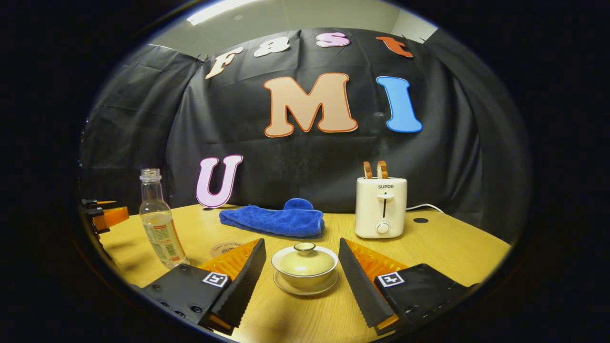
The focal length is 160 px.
The range from the camera to pixel x=343, y=260 is 0.121 metres.
From the camera's viewpoint, the closer of pixel x=226, y=126 and pixel x=308, y=141 is pixel x=308, y=141.
Comparing how far pixel x=399, y=82 and pixel x=296, y=68 are from the camera, the farther is pixel x=296, y=68.
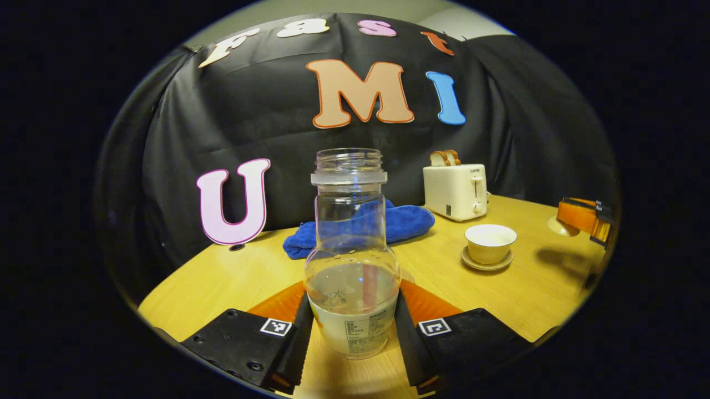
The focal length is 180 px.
The range from the camera to pixel x=379, y=300 is 0.082 metres.
From the camera's viewpoint, the closer of pixel x=268, y=131 and pixel x=323, y=259 is pixel x=323, y=259.
Comparing how far pixel x=396, y=251 and pixel x=270, y=81 are from the camera, the farther is pixel x=270, y=81.
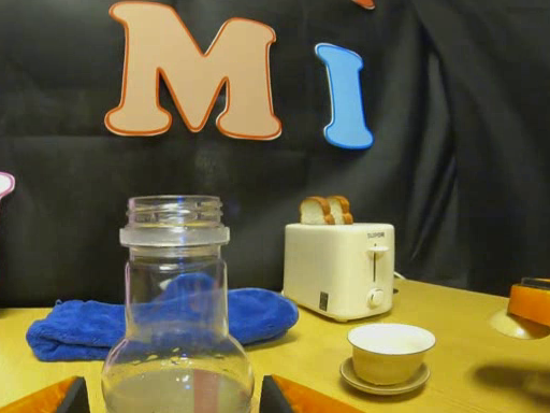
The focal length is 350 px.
The range from the camera to pixel x=11, y=221 is 0.477 metres.
From the camera's viewpoint, the closer of pixel x=26, y=260 and pixel x=390, y=108 is pixel x=26, y=260.
Comparing how far pixel x=403, y=97 and pixel x=174, y=25 are from the camera, the farther is pixel x=403, y=97.
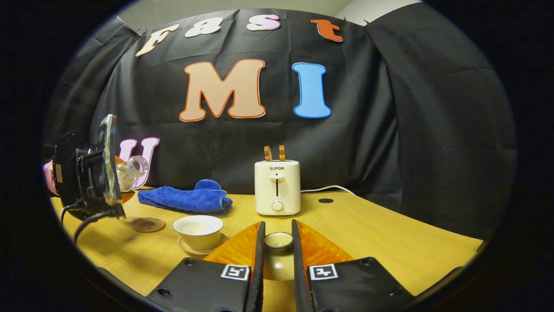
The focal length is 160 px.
The range from the camera to pixel x=191, y=81 is 0.557 metres.
From the camera's viewpoint, the closer of pixel x=270, y=256 and pixel x=309, y=195 is pixel x=270, y=256.
